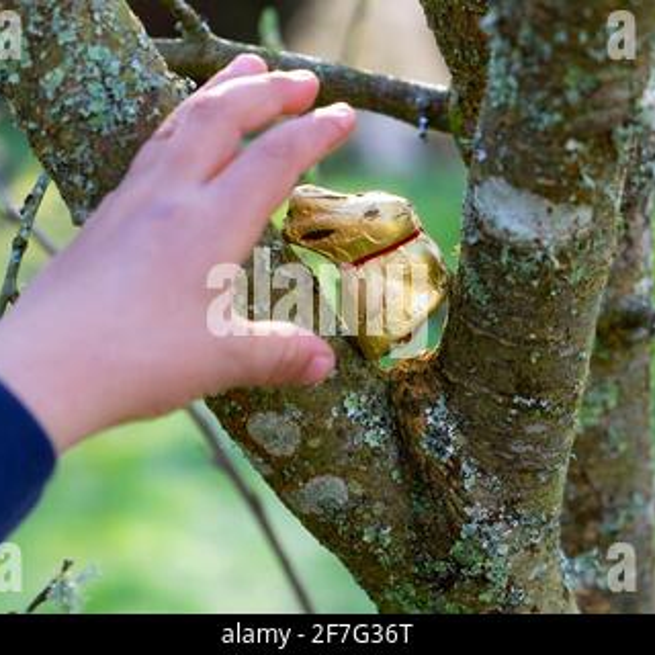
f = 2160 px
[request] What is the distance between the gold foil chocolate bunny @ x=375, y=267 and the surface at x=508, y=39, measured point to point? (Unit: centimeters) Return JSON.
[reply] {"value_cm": 12.6}
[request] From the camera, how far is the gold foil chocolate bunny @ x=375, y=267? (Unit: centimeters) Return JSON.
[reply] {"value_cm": 76.1}
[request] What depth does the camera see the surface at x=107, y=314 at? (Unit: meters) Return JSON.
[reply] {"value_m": 0.627}
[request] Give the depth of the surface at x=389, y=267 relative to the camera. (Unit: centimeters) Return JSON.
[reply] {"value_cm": 76.1}
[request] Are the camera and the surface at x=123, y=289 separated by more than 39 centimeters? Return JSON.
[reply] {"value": true}
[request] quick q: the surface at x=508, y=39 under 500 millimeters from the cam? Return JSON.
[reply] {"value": false}
